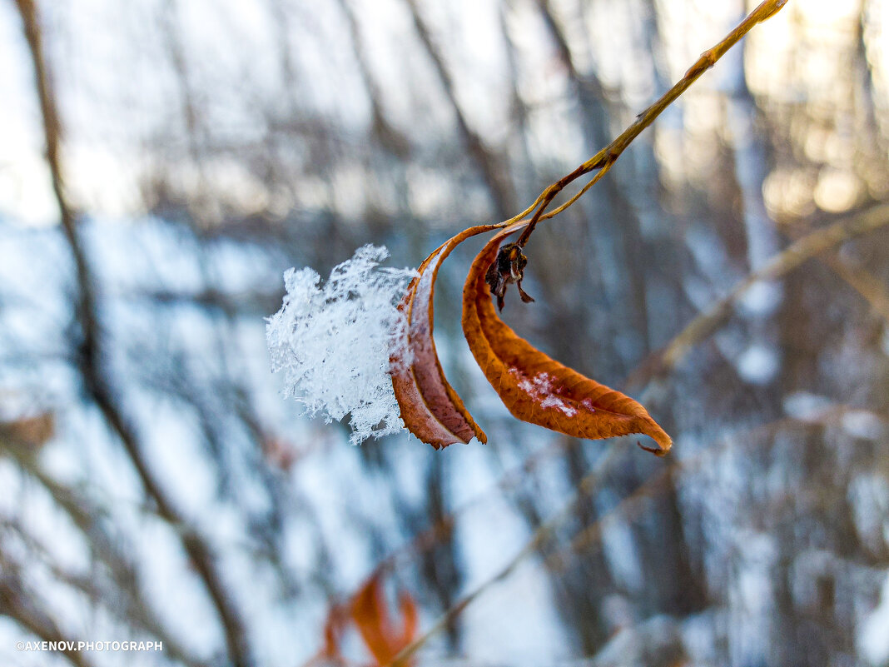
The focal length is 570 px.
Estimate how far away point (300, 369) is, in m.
0.069
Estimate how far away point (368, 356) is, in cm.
6.6
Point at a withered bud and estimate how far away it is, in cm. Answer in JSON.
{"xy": [508, 273], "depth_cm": 6.8}
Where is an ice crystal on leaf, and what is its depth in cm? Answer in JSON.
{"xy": [342, 340], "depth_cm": 6.7}
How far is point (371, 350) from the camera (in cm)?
6.6
